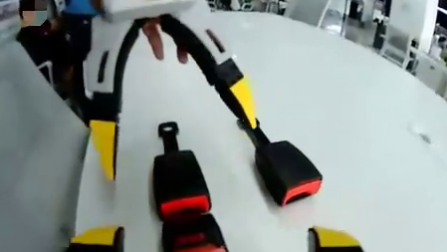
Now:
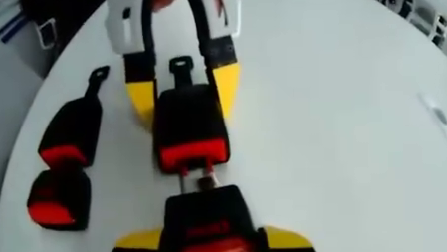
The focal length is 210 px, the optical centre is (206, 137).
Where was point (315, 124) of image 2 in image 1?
[352, 162]
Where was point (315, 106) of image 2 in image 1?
[348, 150]
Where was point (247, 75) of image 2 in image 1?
[299, 132]
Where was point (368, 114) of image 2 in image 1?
[379, 149]
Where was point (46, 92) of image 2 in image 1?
hidden
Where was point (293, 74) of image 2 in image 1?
[327, 128]
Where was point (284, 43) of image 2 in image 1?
[311, 102]
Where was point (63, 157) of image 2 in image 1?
[188, 208]
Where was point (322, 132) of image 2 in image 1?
[357, 167]
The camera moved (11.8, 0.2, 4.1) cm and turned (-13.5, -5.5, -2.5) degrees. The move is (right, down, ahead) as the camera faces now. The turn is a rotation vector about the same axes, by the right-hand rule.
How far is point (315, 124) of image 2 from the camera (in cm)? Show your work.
Same point in image 1: (352, 162)
Lens distortion: too large to triangulate
Depth by eye ~ 17.4 cm
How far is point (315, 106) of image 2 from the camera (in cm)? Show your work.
Same point in image 1: (348, 150)
Lens distortion: too large to triangulate
Depth by eye ~ 18.7 cm
